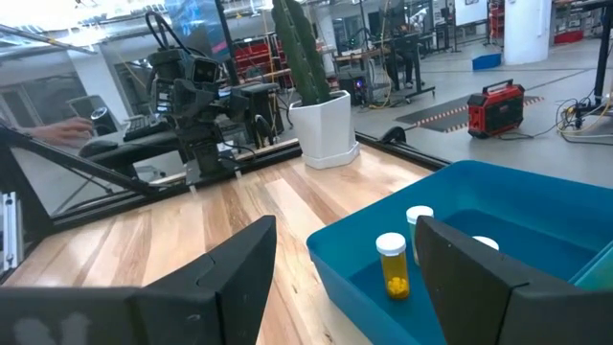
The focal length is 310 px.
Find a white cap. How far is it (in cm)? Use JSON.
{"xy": [390, 241], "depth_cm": 28.5}
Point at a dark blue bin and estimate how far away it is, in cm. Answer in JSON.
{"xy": [541, 214], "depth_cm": 34.1}
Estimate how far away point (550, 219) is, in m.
0.334
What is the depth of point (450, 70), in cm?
465.5
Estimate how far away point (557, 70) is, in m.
3.600
